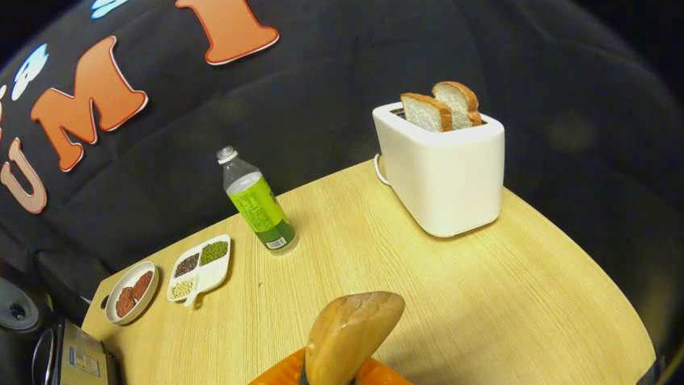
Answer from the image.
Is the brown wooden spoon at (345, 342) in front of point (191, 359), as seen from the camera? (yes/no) yes
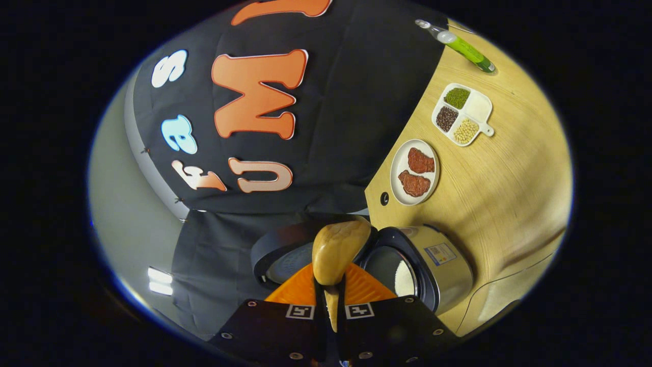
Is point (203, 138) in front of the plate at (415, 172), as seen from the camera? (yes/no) no
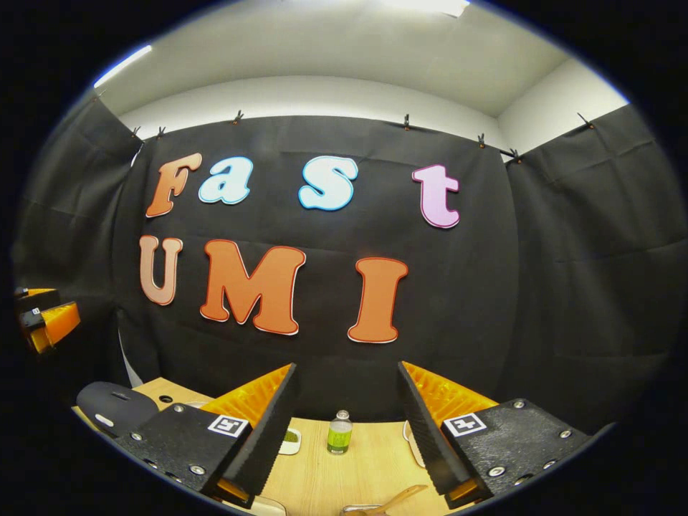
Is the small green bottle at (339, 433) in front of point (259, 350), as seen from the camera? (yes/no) yes
